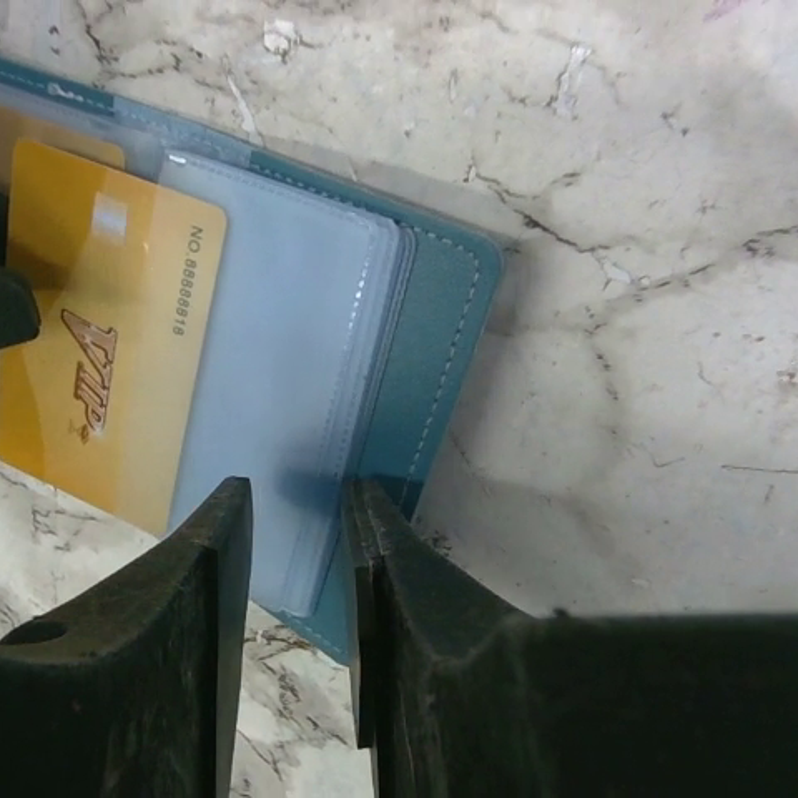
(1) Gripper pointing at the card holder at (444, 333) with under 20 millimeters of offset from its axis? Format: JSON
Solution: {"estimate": false}
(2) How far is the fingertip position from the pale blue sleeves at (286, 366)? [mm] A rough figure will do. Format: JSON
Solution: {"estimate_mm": 27}
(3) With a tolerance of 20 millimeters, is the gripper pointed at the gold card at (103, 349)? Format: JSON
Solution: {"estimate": false}
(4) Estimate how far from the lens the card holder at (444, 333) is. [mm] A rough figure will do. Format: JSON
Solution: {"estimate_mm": 141}
